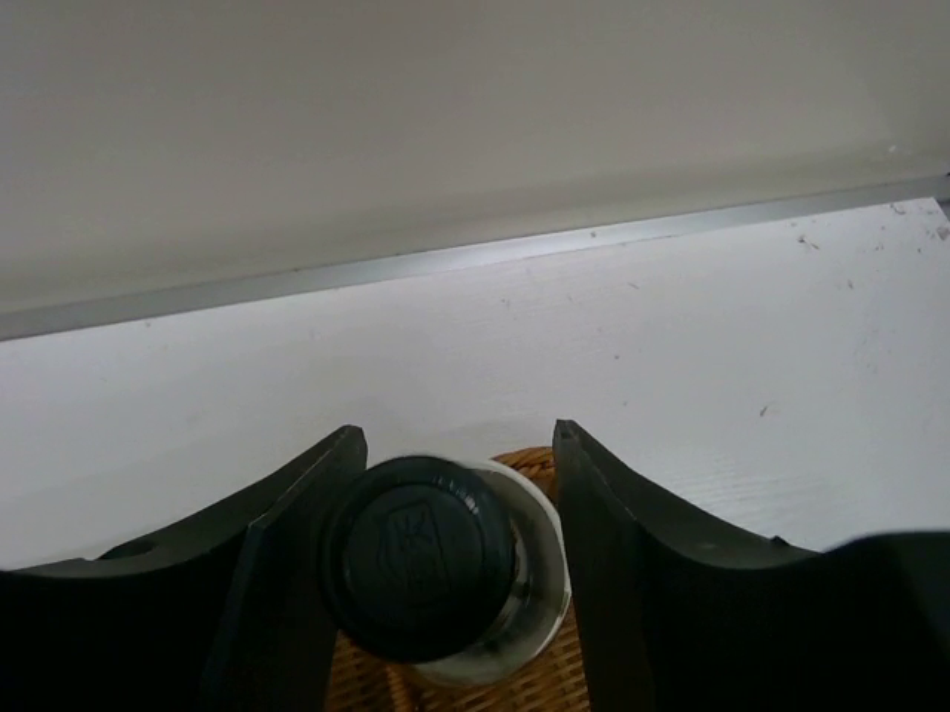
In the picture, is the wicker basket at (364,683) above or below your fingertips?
below

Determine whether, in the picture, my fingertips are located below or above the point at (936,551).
above

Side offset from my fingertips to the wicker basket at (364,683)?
5.4 cm to the left

